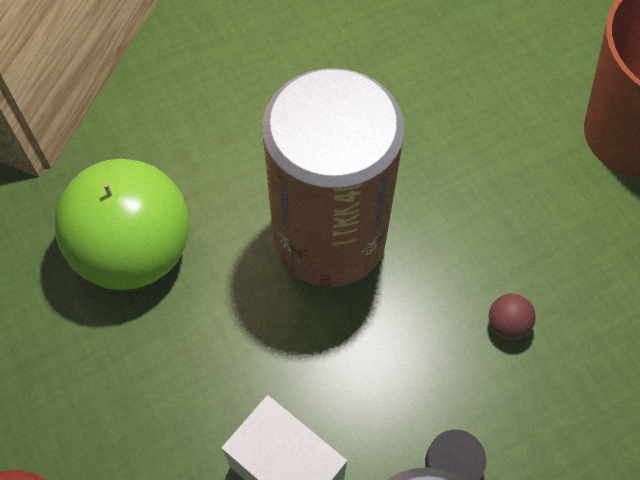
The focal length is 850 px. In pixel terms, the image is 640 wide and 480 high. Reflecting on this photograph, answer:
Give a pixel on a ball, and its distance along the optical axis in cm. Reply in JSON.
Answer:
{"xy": [512, 316], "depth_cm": 45.3}

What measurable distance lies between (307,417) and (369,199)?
0.424ft

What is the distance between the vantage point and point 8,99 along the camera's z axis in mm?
458

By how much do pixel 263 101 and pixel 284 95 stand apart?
149mm

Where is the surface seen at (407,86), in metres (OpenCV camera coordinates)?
(0.057, -0.099, 0.549)

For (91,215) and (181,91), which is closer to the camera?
(91,215)

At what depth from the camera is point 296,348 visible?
18.51 inches

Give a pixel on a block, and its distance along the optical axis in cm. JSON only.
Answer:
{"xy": [280, 448], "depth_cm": 40.1}

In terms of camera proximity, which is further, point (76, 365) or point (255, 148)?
point (255, 148)

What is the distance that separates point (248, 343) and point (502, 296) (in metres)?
0.142

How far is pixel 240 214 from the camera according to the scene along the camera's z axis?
507 mm

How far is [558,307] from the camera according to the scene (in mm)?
482

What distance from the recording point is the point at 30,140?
0.493 meters

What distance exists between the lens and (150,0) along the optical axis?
56.9 cm

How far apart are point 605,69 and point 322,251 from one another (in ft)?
0.608

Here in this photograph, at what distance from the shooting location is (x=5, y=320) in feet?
1.564

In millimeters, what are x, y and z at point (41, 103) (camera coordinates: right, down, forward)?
(-159, -78, 484)

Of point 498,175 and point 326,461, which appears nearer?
point 326,461

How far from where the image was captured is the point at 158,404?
45.6 centimetres
